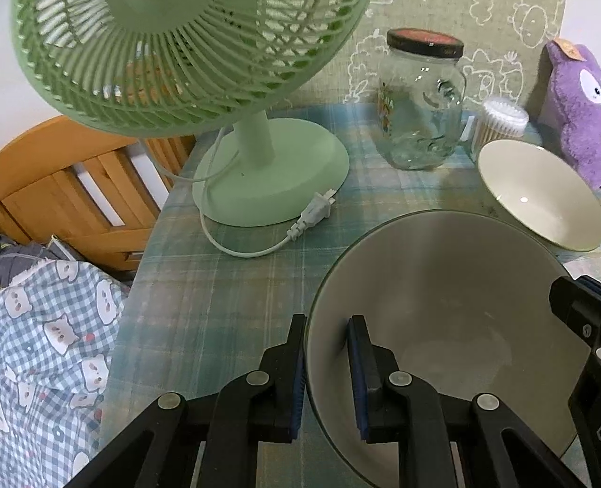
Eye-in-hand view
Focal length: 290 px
Prompt: Checking: how far is the surface at (88, 185) from my camera right now? Reply in plain English.
Response: The depth is 47.8 cm.

Prompt: Checking: how far is the surface at (408, 168) from my camera right now? Reply in plain English.
Response: The depth is 27.9 cm.

Prompt: Checking: how far is the surface at (259, 342) from my camera right now? Reply in plain English.
Response: The depth is 19.4 cm.

